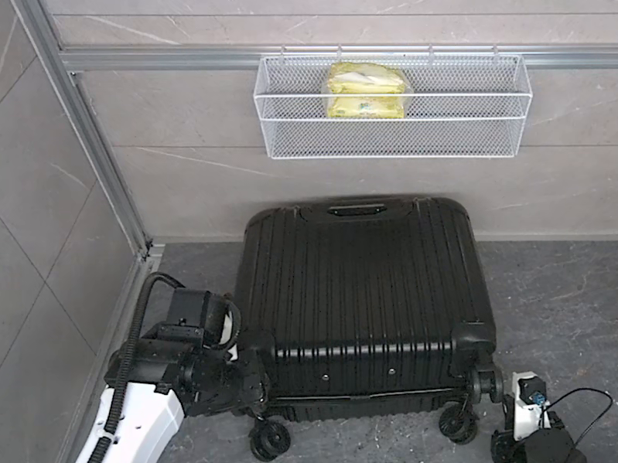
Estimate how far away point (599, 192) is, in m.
1.175
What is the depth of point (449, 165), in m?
1.122
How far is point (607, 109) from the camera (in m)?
1.029
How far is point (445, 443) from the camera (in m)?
0.934
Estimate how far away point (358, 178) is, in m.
1.153
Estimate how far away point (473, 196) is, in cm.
118.5
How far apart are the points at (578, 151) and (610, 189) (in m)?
0.132
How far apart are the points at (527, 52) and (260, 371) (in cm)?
66.3
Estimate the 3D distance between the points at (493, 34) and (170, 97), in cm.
57.3
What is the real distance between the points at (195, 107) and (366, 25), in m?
0.345
